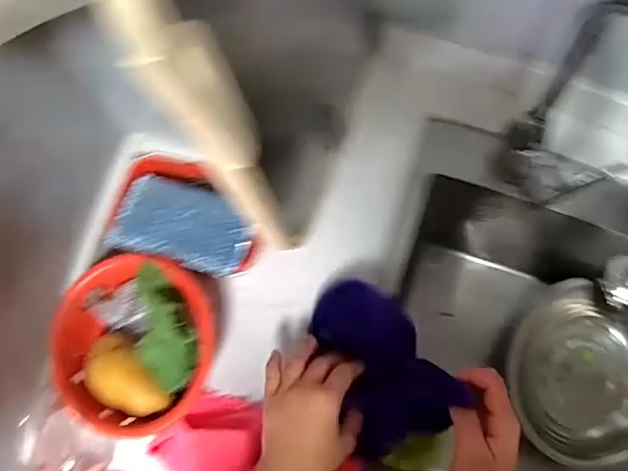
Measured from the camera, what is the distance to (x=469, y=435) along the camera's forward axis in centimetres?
36.5

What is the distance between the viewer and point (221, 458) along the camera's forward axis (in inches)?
19.43

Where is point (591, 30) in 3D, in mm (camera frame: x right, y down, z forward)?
(210, -169, 359)

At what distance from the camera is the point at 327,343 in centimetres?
51.2

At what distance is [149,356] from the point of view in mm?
512

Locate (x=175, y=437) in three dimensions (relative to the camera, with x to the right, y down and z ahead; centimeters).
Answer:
(-14.4, 20.1, 50.7)

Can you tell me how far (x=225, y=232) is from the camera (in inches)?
21.58

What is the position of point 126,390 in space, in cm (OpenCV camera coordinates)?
(-19.1, 15.0, 50.1)

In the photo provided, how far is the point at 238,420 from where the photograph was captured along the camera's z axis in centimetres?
50.6

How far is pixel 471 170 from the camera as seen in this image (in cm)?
60.9

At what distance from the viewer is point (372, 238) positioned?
0.61 meters

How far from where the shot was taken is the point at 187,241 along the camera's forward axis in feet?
1.77
